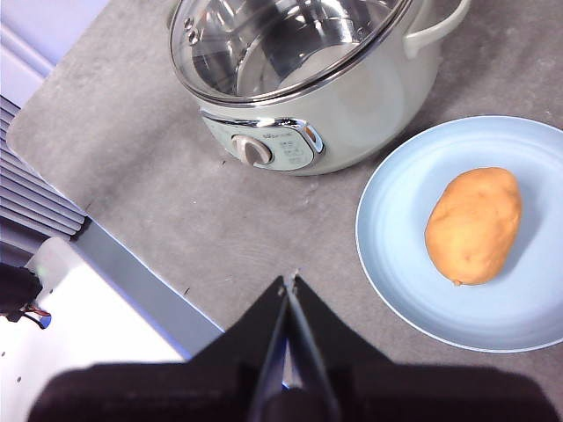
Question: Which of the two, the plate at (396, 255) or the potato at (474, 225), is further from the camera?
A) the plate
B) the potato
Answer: A)

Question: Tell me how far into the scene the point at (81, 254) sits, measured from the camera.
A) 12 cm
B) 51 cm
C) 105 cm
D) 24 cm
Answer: B)

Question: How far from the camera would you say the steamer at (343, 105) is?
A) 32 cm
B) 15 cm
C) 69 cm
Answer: A)

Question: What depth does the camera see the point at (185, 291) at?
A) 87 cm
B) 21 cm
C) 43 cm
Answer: C)

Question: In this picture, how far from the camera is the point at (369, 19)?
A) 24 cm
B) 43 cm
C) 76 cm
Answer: B)

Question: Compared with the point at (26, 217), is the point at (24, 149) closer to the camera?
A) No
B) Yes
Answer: B)

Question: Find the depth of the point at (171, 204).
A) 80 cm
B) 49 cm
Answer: B)

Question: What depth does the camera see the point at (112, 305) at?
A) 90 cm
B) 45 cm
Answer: B)

